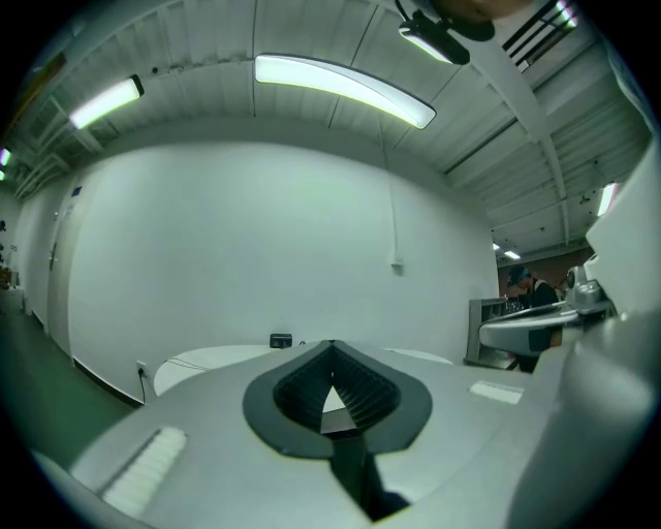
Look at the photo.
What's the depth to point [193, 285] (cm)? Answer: ~71.9 centimeters
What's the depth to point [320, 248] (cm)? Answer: ~94.7 centimeters
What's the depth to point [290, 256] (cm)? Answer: ~89.2 centimeters
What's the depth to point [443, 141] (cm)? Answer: ~116.3 centimeters
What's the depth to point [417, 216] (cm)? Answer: ~121.9 centimeters
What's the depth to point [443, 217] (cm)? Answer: ~132.9 centimeters
